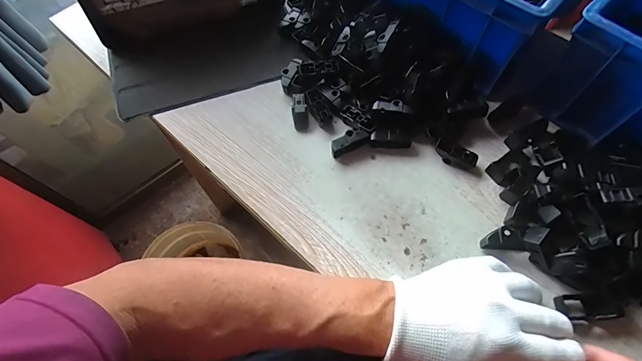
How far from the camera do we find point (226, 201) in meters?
1.172

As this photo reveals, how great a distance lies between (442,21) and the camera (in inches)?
15.88

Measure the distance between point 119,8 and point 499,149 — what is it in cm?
50.3

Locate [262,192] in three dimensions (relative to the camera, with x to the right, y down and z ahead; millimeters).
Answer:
(-65, 13, 392)

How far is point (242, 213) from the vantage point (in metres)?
1.199

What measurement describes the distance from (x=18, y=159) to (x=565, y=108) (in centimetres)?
127.5

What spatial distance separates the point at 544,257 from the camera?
1.091 ft

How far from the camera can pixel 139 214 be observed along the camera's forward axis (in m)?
1.173

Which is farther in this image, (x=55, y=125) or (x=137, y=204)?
(x=137, y=204)

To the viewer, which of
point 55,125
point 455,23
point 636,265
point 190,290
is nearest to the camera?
point 190,290

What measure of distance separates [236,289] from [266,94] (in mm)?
255

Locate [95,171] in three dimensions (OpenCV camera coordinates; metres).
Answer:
(-0.750, -0.029, 1.169)

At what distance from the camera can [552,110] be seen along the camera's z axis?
0.413 metres

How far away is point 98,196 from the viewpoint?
123.6 centimetres

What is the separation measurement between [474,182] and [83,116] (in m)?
1.203

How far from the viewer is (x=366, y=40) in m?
0.408

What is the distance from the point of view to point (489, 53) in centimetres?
38.8

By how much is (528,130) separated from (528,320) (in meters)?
0.230

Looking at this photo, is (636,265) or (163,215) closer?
(636,265)

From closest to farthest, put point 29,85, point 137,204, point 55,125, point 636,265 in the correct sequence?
point 636,265 → point 29,85 → point 55,125 → point 137,204

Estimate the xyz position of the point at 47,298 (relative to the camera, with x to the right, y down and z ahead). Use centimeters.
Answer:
(-18.9, 8.1, 24.2)

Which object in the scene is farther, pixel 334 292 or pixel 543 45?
pixel 543 45

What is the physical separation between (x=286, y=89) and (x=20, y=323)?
33.2 cm
